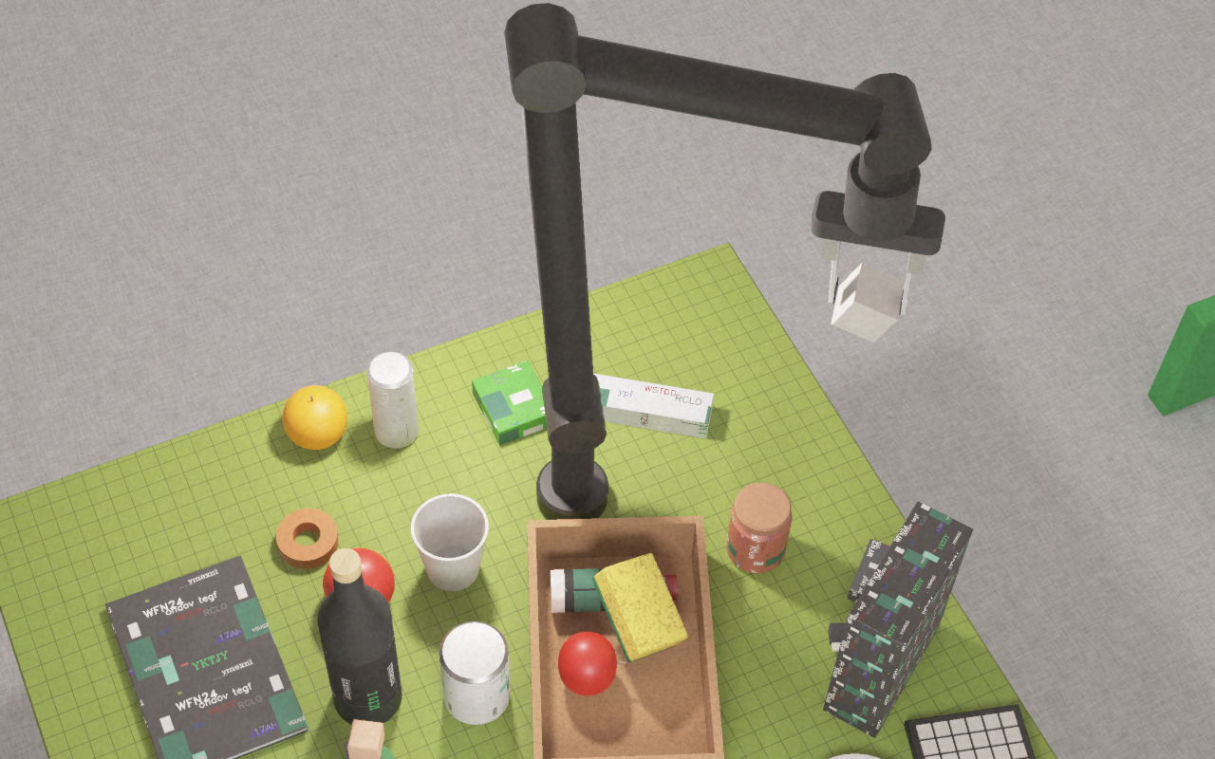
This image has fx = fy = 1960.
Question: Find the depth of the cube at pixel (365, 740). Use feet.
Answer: about 6.5 feet

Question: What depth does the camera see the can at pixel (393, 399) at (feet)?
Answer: about 7.4 feet

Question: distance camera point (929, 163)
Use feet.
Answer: about 11.6 feet

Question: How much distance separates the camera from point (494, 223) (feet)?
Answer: about 11.3 feet

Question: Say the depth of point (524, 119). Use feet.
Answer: about 5.8 feet

